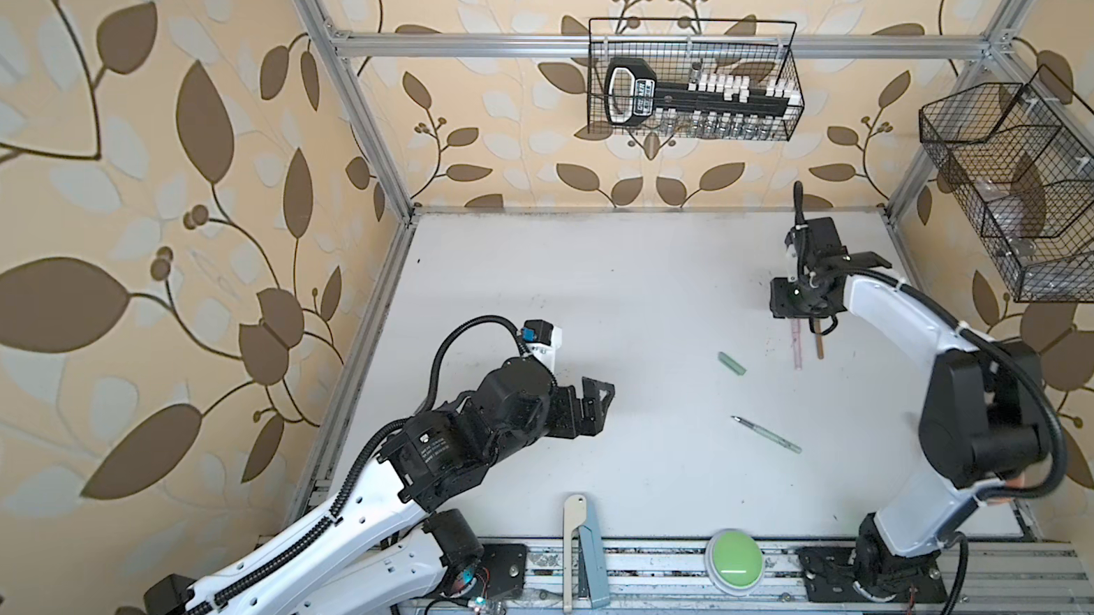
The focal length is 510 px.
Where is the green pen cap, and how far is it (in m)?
(722, 357), 0.972 m
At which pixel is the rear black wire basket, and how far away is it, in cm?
(648, 79), 82.7 cm
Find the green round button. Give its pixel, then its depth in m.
(736, 561), 0.747 m
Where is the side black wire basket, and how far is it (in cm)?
(1068, 216), 73.6 cm
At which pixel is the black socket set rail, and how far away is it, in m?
(634, 94), 0.847 m
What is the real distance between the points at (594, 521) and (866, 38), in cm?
94.3
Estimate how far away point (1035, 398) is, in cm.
43.8
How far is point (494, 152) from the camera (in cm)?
113.4
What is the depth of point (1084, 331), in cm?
76.8
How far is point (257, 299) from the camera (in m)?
0.782
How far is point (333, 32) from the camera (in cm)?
91.9
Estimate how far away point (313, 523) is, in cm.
45.6
